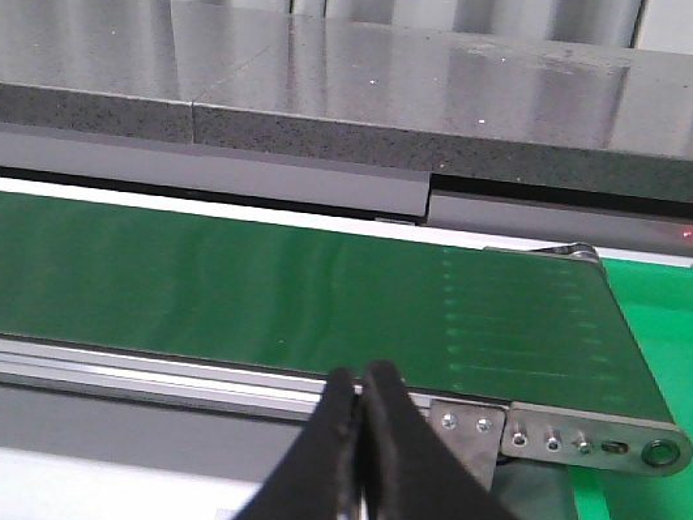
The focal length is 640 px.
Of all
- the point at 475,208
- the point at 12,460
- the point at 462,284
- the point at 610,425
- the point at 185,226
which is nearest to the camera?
the point at 610,425

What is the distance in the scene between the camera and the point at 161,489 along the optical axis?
32.0cm

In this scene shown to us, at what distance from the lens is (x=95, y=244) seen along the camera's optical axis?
15.13 inches

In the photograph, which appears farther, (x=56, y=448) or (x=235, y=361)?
(x=56, y=448)

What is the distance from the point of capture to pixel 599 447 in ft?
0.934

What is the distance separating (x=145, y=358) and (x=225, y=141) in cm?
31.9

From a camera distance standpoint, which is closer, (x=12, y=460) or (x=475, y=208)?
(x=12, y=460)

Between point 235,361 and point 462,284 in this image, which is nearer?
point 235,361

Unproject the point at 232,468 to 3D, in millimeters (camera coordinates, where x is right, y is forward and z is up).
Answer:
(-58, 335, -106)

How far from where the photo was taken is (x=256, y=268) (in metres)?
0.374

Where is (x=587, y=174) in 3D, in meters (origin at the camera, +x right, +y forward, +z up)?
(0.207, 0.548, 0.073)

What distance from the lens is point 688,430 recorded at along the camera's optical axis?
380 mm

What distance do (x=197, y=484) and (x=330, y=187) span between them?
1.100 feet

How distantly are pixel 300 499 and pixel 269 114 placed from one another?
20.33 inches

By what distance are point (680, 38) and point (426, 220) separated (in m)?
0.703

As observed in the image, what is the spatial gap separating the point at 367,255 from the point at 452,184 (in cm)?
22.4

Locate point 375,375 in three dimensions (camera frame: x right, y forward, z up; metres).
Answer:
(0.005, 0.107, -0.019)

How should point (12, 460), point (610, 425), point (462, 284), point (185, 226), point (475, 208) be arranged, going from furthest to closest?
1. point (475, 208)
2. point (185, 226)
3. point (462, 284)
4. point (12, 460)
5. point (610, 425)

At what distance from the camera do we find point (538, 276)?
39.1 centimetres

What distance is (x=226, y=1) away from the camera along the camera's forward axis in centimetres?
112.9

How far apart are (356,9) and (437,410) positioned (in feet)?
3.162

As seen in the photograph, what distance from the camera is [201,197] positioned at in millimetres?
625

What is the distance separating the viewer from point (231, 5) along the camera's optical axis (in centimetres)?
110.1
